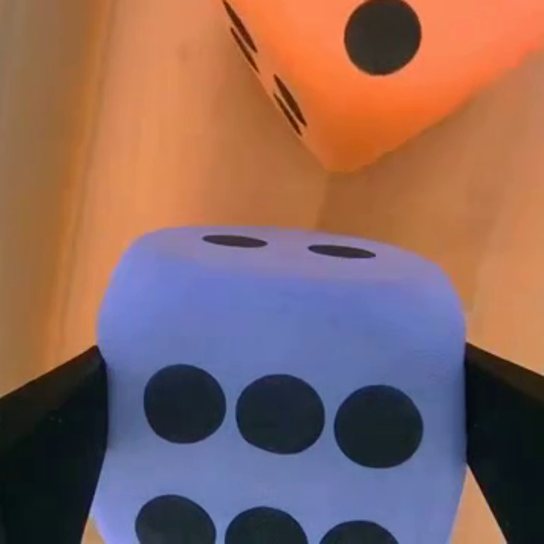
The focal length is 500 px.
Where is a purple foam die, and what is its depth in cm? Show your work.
Pixel: (275, 393)
Edges: (109, 385), (463, 385)
Size in pixels = 463 - 109 = 354 px
True size ≈ 6.5 cm
Depth = focal length * true size / size in pixels = 500 * 6.5 / 354 = 9.2 cm
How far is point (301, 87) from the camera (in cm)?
11.9
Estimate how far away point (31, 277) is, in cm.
18.0
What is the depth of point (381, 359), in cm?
8.8
